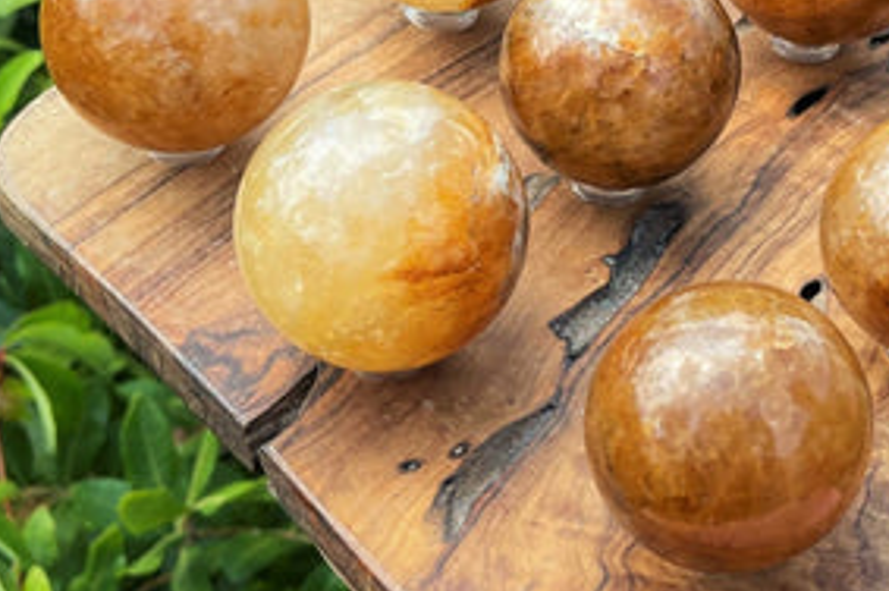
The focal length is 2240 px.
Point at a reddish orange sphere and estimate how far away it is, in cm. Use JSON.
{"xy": [174, 23], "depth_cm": 48.5}
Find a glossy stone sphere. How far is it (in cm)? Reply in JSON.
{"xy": [730, 425], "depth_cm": 42.9}
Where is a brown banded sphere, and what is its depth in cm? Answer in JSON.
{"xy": [381, 224], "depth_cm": 45.3}
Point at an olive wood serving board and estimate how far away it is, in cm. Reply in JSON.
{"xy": [510, 403], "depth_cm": 47.9}
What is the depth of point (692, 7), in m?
0.497
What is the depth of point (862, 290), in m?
0.475
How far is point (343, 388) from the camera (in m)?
0.479
